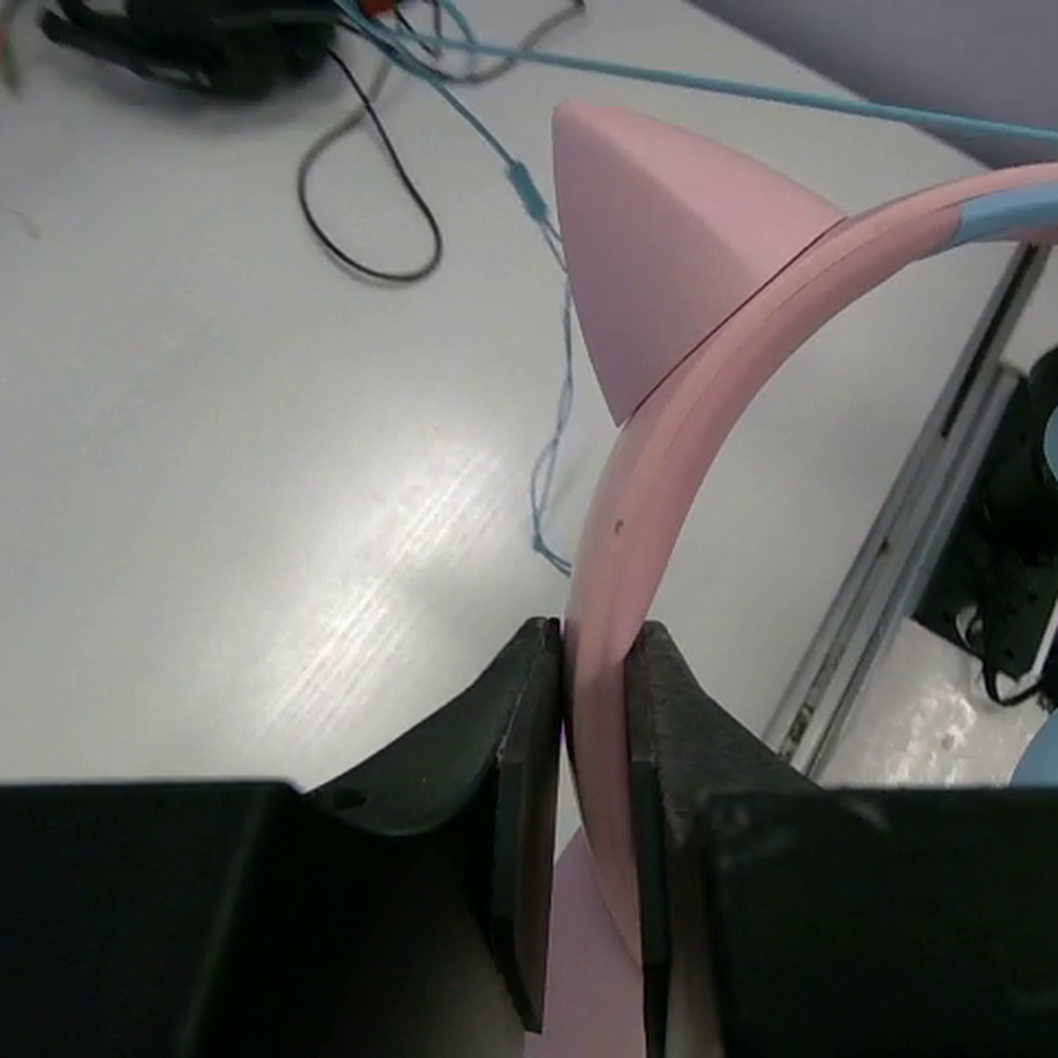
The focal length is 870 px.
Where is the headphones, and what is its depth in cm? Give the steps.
Location: (230, 49)
Opposite edges: (76, 49), (325, 49)
Apparent size = 325 − 76 = 249 px
Real size ≈ 14.9 cm
Depth = focal length × real size ÷ apparent size = 870 × 14.9 ÷ 249 = 52.1 cm
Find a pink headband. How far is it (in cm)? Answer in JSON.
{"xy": [708, 263], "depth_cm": 12.9}
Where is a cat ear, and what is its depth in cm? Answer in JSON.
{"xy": [679, 225], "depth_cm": 13.1}
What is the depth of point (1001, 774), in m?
0.459
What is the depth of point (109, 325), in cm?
48.4
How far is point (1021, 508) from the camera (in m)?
0.487
